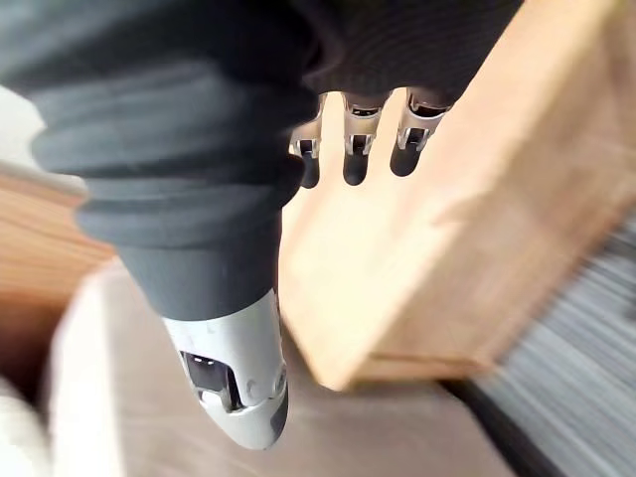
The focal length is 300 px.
The photo places the spot at (225,291) at a depth of 2.5 inches.
The camera is separated from the spot at (371,82) by 3.1 inches.
The camera sees the spot at (229,272) at a depth of 2.5 inches.
The distance separating the spot at (229,272) and the spot at (579,107) is roughly 11.9 inches.
The range from the camera to the spot at (261,325) is 3.0 inches.
Seen from the camera, the spot at (450,99) lies at a depth of 4.1 inches.
